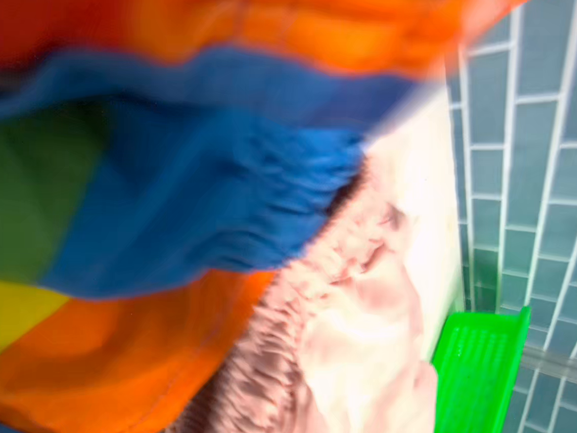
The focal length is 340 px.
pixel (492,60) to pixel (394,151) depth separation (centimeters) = 7.1
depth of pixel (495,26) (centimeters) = 40.5
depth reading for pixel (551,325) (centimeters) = 77.4
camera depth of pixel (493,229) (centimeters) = 62.3
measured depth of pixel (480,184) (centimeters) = 56.1
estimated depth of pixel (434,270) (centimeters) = 55.8
